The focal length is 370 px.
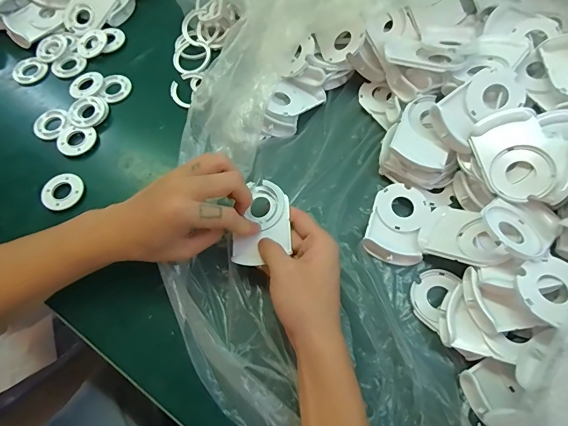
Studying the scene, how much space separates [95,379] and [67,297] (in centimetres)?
20.2

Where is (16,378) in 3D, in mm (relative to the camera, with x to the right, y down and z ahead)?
(-611, 377, 849)

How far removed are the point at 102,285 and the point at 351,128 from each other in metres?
0.319

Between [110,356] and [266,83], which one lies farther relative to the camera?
[266,83]

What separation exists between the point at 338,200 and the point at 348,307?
11.3 cm

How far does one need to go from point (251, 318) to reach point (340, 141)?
0.222 meters

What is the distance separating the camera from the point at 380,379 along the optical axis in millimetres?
321

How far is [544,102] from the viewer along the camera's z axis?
37.6 centimetres

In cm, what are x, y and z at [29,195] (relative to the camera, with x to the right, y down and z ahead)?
(-28.7, -2.0, 41.8)

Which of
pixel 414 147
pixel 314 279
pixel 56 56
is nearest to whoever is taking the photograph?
pixel 314 279

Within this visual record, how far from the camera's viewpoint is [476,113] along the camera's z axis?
360 mm

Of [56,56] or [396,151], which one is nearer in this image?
[396,151]

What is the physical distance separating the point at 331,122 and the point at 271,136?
0.072 metres

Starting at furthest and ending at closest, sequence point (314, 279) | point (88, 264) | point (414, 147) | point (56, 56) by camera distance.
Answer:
point (56, 56), point (414, 147), point (88, 264), point (314, 279)

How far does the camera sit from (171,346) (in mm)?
344

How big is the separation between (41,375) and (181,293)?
3.171 feet

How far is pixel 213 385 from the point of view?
323 mm

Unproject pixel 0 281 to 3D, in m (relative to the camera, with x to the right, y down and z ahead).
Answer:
(-0.240, 0.058, 0.315)

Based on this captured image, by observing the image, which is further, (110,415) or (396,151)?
(110,415)

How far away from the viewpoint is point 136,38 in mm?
523

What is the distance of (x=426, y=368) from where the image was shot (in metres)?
0.321

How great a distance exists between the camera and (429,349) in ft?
1.130

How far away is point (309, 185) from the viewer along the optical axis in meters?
0.406
